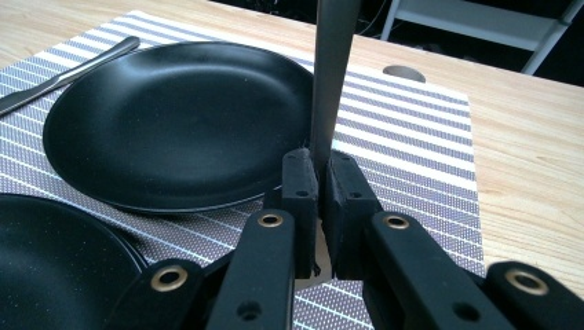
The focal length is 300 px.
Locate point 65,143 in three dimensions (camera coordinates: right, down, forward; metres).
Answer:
(-0.153, -0.014, 0.201)

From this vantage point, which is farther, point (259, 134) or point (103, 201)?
point (259, 134)

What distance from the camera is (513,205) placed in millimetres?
225

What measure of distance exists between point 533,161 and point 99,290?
0.333 meters

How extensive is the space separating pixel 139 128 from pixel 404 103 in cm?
24.9

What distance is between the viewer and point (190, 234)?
18.6cm

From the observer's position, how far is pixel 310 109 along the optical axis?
0.259 meters

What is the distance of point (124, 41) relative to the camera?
337 mm

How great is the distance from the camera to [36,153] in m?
0.221

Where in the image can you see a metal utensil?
(331, 76)

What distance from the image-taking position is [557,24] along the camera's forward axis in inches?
52.13

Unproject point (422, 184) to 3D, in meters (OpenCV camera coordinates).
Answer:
(0.101, 0.016, 0.231)

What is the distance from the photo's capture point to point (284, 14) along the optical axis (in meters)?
1.774

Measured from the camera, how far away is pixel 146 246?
0.178 meters

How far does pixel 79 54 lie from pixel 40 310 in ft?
0.944

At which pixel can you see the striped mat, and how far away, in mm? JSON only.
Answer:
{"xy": [415, 131], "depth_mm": 277}

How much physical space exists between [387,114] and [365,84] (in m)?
0.054

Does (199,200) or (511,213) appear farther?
(511,213)

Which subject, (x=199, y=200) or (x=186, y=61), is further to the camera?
(x=186, y=61)
